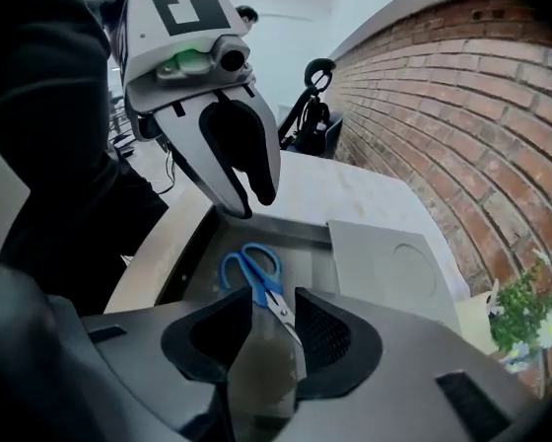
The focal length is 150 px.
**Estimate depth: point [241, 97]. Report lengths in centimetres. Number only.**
10.6

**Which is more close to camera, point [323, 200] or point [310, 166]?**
point [323, 200]

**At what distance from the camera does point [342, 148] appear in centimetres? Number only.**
101.1

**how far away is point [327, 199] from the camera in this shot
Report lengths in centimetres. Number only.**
30.0

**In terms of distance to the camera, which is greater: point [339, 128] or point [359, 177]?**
point [339, 128]

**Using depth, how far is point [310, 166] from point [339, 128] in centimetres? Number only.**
102.2

